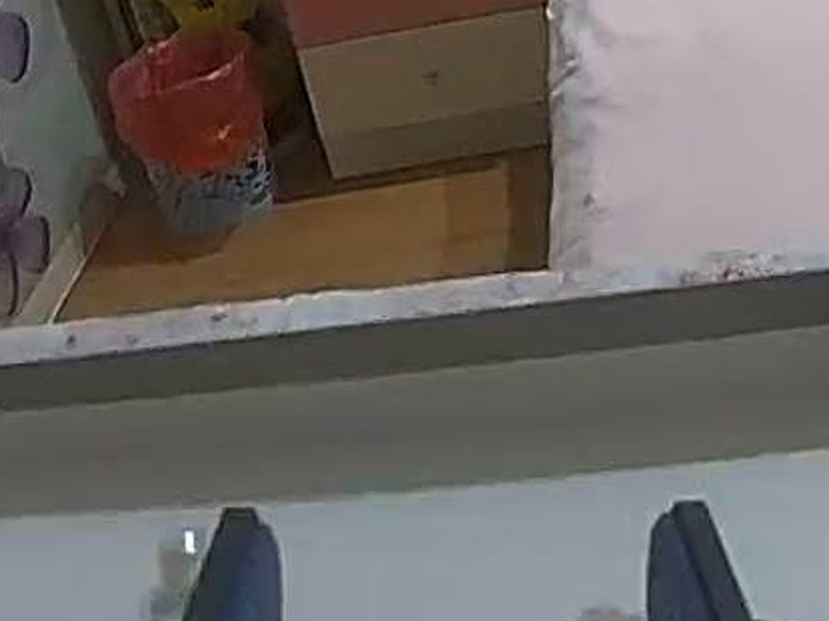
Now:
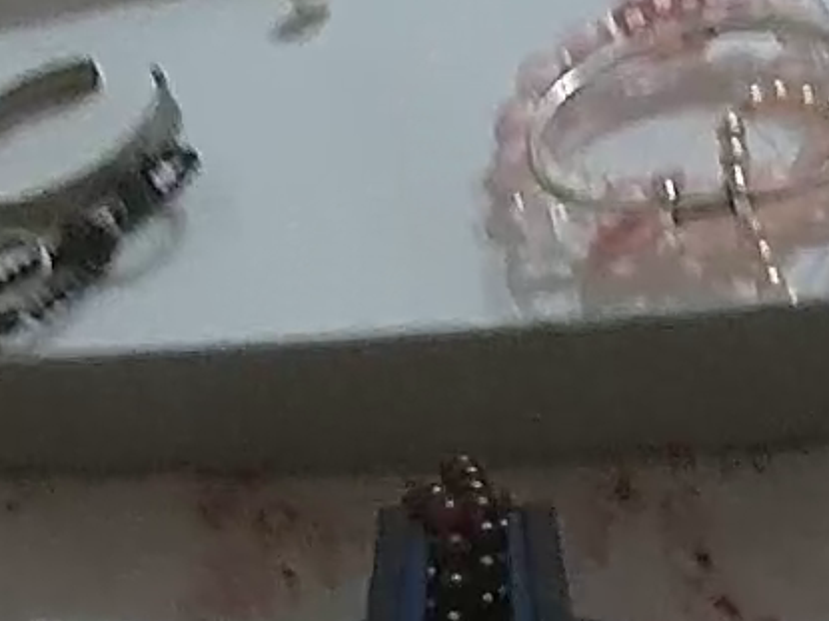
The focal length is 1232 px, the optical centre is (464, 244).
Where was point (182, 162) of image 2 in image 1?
out of view
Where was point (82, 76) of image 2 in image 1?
out of view
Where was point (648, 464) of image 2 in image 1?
out of view
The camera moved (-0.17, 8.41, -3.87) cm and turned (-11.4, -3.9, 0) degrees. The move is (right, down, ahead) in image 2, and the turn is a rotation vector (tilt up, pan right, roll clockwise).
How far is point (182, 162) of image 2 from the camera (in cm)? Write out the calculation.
Match in image 1: out of view, so can't triangulate
Depth: about 28.0 cm
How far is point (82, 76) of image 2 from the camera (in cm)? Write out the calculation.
Match in image 1: out of view, so can't triangulate
Depth: about 32.7 cm
